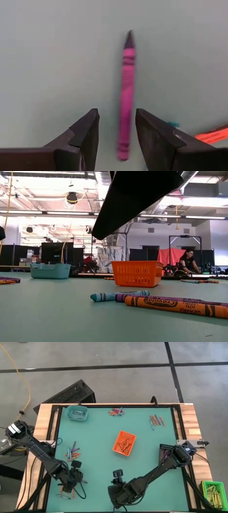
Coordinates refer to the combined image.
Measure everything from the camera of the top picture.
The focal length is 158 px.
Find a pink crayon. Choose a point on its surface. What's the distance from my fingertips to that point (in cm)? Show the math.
Where the fingertips would meet: at (117, 116), depth ~ 11.0 cm
Pink crayon: at (126, 97), depth ~ 10.9 cm
Ahead = object depth - fingertip depth = 10.9 - 11.0 = -0.1 cm
Right of the fingertips ~ 0.6 cm
Down from the fingertips ~ -1.3 cm
Straight-line distance = sqrt(ahead**2 + right**2 + down**2) = sqrt((-0.1)**2 + 0.6**2 + (-1.3)**2) = 1.4 cm
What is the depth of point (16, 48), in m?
0.115
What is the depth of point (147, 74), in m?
0.114
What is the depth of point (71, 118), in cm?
11.5
